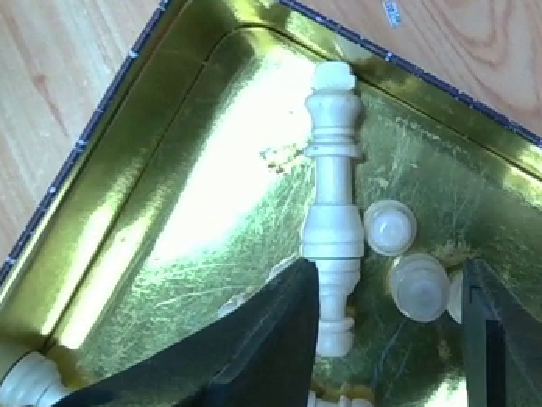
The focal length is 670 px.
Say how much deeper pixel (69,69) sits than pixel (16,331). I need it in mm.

29

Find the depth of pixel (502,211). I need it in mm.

193

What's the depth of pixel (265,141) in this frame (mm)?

204

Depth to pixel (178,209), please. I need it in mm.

207

